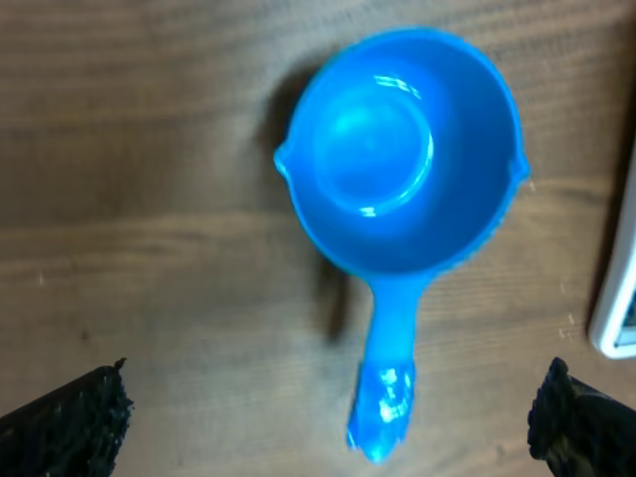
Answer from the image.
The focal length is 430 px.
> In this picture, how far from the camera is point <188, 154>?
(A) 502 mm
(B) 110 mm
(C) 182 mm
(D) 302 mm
C
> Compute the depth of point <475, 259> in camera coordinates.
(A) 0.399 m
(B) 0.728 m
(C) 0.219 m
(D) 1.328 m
C
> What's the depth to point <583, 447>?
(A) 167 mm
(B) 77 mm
B
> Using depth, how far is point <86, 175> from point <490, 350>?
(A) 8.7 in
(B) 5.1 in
A
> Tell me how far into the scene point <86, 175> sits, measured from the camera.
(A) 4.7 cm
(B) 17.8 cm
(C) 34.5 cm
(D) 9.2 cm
B
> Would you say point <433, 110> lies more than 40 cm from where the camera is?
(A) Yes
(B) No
B
